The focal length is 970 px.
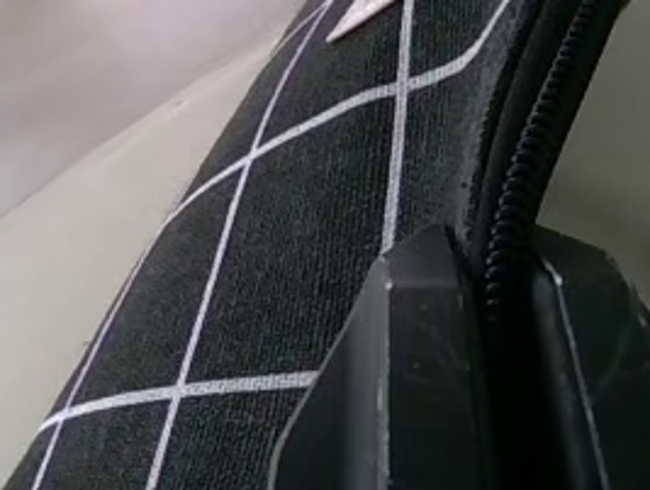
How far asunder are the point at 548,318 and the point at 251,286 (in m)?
0.072

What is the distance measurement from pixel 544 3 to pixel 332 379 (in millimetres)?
54

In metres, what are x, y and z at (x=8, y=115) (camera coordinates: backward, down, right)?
(-0.273, -0.036, -0.088)

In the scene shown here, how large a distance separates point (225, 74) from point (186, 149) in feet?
0.106

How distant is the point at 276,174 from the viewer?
15.4cm

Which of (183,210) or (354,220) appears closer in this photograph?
(354,220)

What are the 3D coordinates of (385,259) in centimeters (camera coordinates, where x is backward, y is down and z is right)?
(-8.1, 0.1, 0.5)

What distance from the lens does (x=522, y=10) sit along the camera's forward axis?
0.350 feet

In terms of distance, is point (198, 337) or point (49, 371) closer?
point (198, 337)

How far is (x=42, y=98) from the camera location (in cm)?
27.5

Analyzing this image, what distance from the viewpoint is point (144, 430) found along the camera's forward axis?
144 mm

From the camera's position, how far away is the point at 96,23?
0.303 meters

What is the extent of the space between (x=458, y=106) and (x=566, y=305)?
0.048 meters

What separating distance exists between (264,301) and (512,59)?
2.10 inches

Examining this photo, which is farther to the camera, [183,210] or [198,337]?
[183,210]

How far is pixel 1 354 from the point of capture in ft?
0.648

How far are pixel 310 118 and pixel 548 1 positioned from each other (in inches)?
2.33

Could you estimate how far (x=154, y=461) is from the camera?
0.139 meters

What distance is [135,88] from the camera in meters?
0.266

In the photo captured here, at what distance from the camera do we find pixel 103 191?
0.762 feet

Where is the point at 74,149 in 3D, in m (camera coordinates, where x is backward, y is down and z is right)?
(-0.250, -0.025, -0.064)
